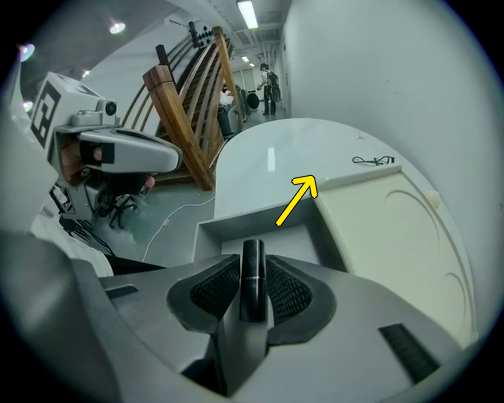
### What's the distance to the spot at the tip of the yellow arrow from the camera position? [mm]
212

